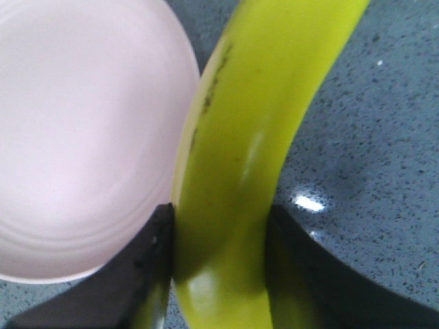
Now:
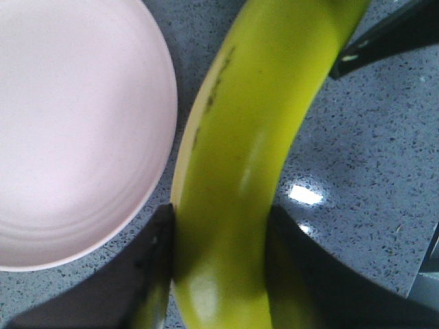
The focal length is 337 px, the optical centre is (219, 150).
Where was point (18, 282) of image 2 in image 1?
[26, 292]
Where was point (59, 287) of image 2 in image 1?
hidden
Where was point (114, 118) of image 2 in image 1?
[131, 123]
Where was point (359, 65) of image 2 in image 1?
moved
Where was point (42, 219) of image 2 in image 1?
[52, 228]
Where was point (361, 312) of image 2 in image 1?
on the gripper
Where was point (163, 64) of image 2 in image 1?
[185, 67]
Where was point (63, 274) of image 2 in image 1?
hidden
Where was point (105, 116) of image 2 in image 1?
[121, 121]
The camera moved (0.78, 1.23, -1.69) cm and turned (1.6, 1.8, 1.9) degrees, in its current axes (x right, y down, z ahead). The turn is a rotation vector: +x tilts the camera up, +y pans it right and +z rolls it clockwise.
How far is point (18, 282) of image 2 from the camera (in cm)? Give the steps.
Same point in image 1: (26, 292)
Lens distortion: small
Corrected for the turn = (26, 292) rotated by (-1.6, -1.8, -1.9) degrees = (14, 313)
Shift in y = 313 - 282 = 31 px
Pixels from centre = 313 - 150 = 163 px
Depth = (focal length × move down - pixels from centre × move ahead) / shift = (337 × 1.23 - 163 × (-1.69)) / 31 = (414.51 - (-275.47)) / 31 = 689.98 / 31 = 22.3 cm
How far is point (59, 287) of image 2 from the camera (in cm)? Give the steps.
Same point in image 1: hidden, so can't triangulate
Depth ≈ 21.8 cm
